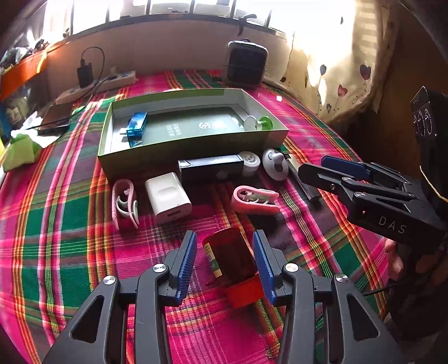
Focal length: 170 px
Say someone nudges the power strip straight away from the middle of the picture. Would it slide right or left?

left

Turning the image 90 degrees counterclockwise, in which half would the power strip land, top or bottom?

bottom

